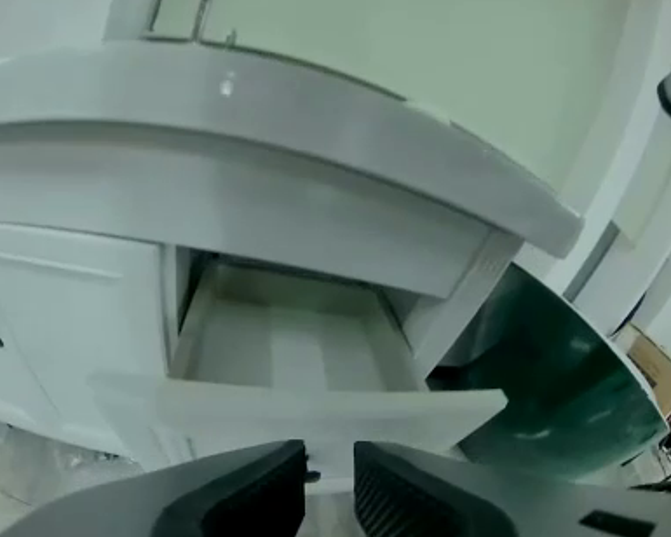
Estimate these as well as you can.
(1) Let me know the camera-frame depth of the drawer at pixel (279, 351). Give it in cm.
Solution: approximately 30.4 centimeters
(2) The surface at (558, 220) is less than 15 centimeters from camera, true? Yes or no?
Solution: no
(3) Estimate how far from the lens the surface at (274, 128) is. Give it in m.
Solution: approximately 0.145 meters
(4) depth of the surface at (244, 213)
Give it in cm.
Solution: approximately 19.7 centimeters
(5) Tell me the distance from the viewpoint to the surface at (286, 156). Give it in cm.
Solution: approximately 17.8 centimeters
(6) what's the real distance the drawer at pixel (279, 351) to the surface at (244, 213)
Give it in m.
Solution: approximately 0.179 meters
